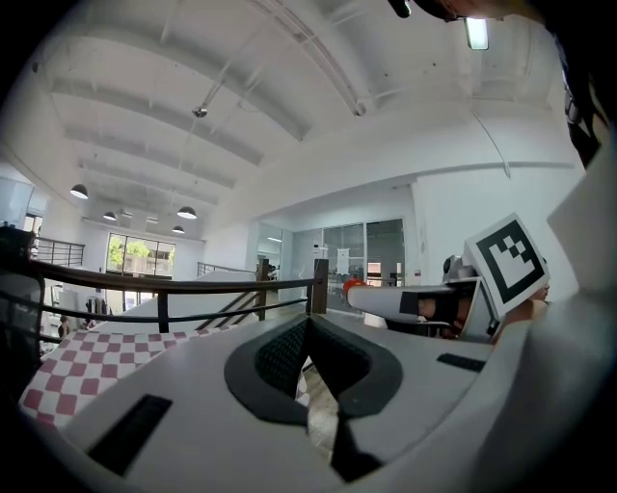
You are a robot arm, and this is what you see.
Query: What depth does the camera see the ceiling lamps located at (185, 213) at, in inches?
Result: Around 124in
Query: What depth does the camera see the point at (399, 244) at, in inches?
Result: Around 126in
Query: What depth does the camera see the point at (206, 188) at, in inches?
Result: Around 169in
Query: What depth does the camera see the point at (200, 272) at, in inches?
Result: Around 215in
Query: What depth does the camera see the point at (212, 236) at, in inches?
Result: Around 212in
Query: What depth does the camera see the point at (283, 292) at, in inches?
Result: Around 177in
